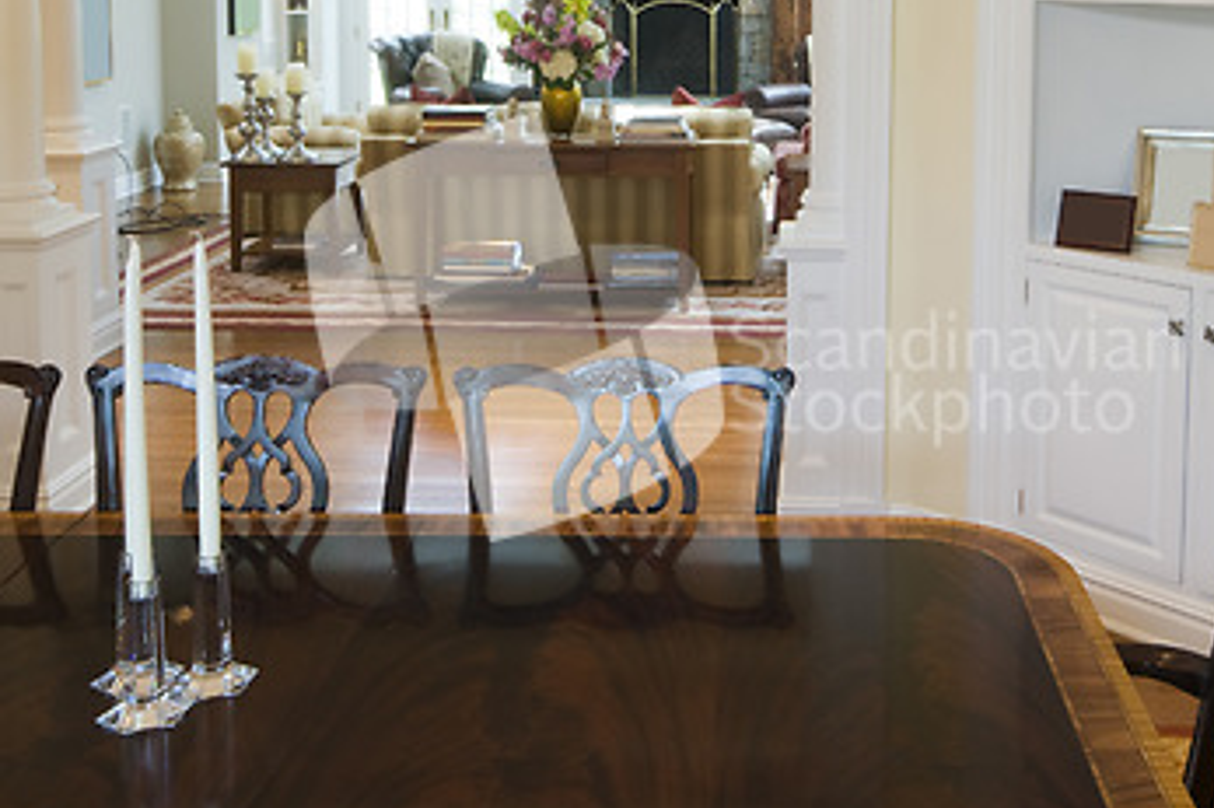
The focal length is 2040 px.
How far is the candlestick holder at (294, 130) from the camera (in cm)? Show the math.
Endpoints: (297, 92), (294, 160)
Physical size ~ 33.1 cm
Apparent size = sqrt((297 - 294)**2 + (160 - 92)**2) = 68 px
Depth = focal length * physical size / apparent size = 2040 * 33.1 / 68 = 993.0 cm
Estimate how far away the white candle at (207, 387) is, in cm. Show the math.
Endpoints: (202, 241), (211, 573)
Physical size ~ 34.9 cm
Apparent size = sqrt((211 - 202)**2 + (573 - 241)**2) = 332 px
Depth = focal length * physical size / apparent size = 2040 * 34.9 / 332 = 214.4 cm
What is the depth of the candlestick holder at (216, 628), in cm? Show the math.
Endpoints: (200, 563), (237, 696)
Physical size ~ 15.5 cm
Apparent size = sqrt((237 - 200)**2 + (696 - 563)**2) = 138 px
Depth = focal length * physical size / apparent size = 2040 * 15.5 / 138 = 229.1 cm
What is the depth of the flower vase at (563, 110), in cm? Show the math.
Endpoints: (560, 83), (560, 138)
Physical size ~ 24.3 cm
Apparent size = 138 - 83 = 55 px
Depth = focal length * physical size / apparent size = 2040 * 24.3 / 55 = 901.3 cm
